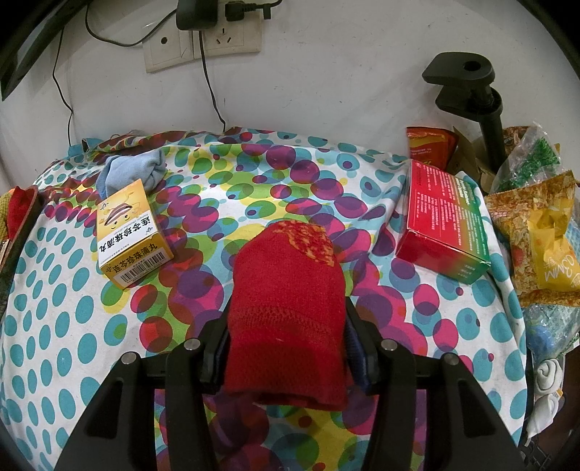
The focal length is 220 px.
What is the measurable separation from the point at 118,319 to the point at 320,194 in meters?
0.187

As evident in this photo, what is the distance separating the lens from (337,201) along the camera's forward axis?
184 millimetres

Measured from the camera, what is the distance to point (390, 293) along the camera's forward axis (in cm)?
13.1

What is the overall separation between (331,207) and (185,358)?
0.152m

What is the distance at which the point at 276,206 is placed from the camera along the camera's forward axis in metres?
0.178

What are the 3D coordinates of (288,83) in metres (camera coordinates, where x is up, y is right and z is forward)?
(0.187, -0.001, 0.207)

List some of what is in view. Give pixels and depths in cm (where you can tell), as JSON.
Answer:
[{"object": "yellow box", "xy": [131, 241], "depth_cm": 11.7}, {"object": "red sock", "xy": [290, 290], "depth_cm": 8.7}, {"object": "yellow snack bag", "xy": [551, 250]}, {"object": "dotted tablecloth", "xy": [54, 308]}]

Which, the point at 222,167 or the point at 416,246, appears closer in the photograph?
the point at 416,246

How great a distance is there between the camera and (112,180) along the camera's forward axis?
0.519 feet

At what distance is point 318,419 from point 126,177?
23.5 centimetres

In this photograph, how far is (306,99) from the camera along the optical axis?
21.7 centimetres

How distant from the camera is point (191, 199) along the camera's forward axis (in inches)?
7.30

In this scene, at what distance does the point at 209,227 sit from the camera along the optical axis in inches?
6.47

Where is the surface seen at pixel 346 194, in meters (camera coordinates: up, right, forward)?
(0.046, 0.050, 0.189)

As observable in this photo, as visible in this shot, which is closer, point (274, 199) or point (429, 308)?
point (429, 308)

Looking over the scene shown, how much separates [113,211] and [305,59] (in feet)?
0.781

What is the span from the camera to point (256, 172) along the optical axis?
0.683ft

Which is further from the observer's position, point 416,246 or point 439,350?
point 416,246
